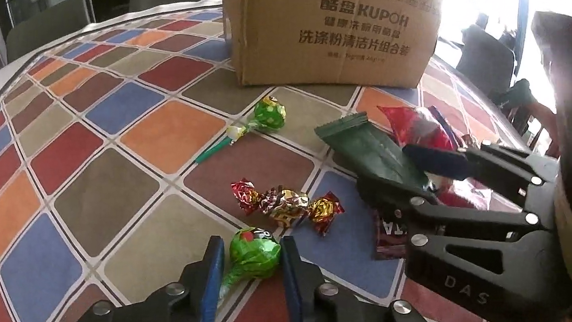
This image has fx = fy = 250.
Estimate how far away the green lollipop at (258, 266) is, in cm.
11.7
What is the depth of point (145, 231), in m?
0.133
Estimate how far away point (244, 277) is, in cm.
11.6
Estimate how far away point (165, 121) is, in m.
0.196
